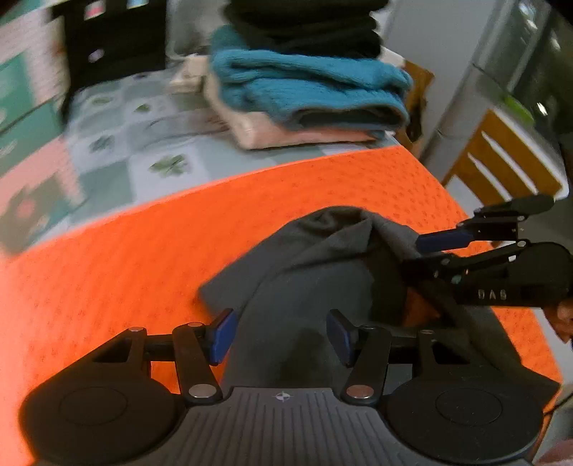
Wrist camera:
| camera-to-wooden chair at (501,161) distance | 0.727 m. |
| estimated depth of pixel (422,253) | 0.213 m. |
| Euclidean the wooden chair at (501,161)–pixel (256,218) | 1.006 m. |
| pixel (256,218) depth | 0.305 m. |
